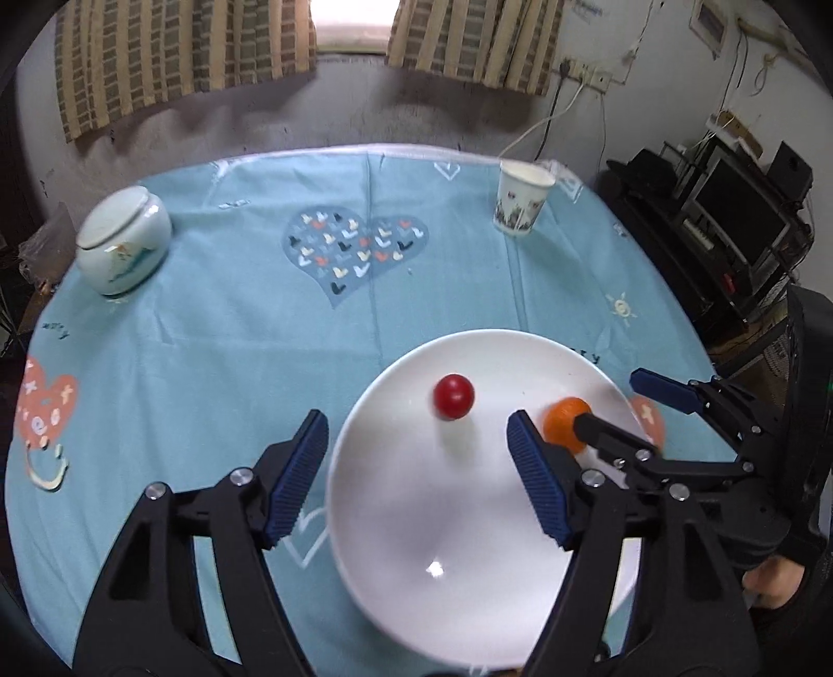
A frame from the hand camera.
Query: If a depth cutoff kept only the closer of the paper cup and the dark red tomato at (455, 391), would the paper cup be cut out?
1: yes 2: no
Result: 1
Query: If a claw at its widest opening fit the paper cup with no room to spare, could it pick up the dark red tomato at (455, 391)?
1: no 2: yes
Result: 2
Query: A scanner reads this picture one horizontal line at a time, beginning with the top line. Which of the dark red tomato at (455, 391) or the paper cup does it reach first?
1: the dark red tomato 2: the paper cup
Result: 2
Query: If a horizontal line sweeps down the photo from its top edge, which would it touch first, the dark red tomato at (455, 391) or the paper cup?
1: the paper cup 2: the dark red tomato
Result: 1
